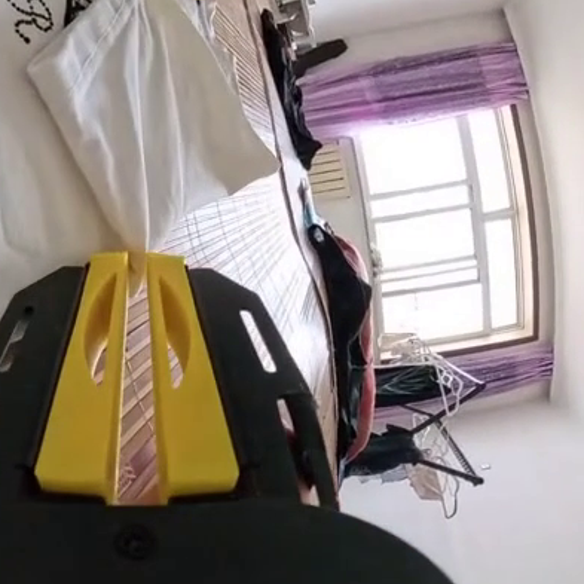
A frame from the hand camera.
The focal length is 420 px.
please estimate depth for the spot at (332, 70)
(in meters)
4.64
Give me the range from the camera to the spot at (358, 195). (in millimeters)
5310
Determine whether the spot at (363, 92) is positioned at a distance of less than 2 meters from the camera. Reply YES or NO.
NO
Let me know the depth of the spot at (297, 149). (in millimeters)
1606
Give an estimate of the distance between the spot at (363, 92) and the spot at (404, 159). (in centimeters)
101
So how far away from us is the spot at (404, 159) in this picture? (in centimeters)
513
